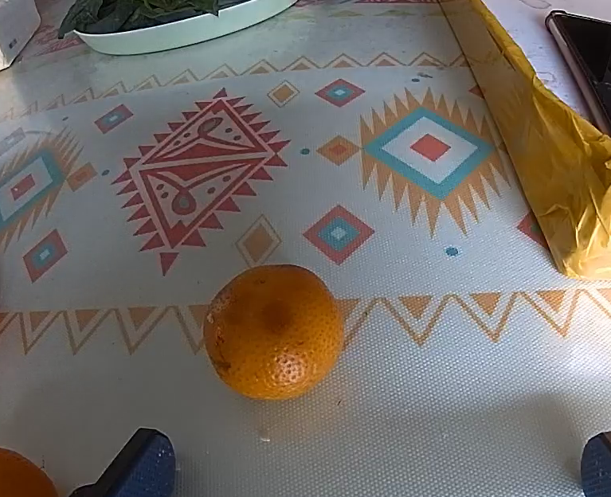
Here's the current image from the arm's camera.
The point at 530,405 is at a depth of 11.1 cm.
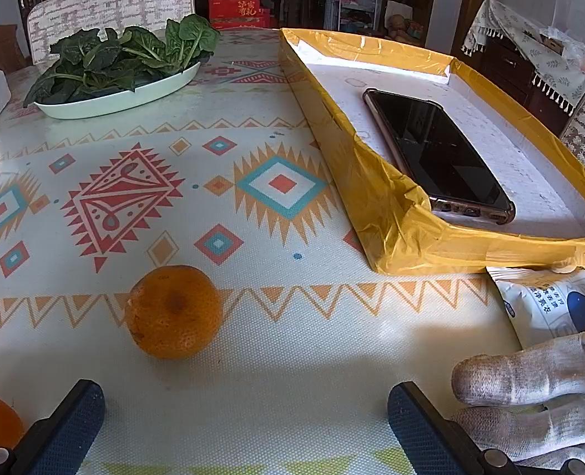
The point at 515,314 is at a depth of 13.4 cm.
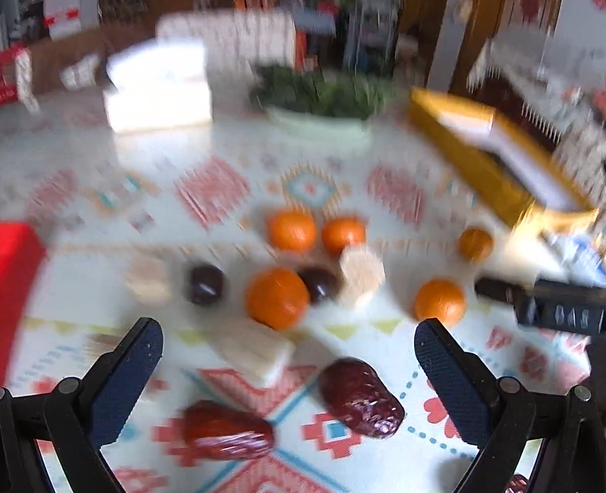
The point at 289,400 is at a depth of 14.7 cm.
